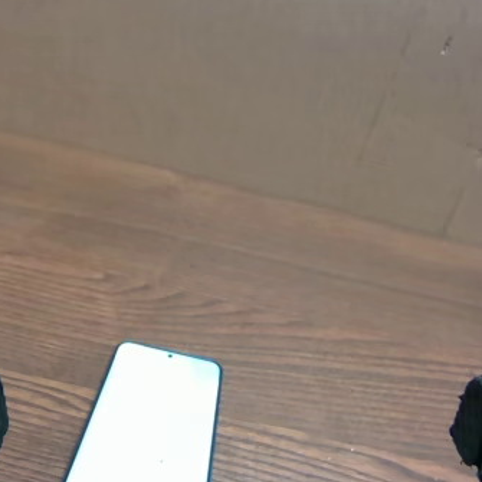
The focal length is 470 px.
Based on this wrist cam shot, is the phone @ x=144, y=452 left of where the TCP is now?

yes

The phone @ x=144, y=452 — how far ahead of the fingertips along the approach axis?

10.9 cm

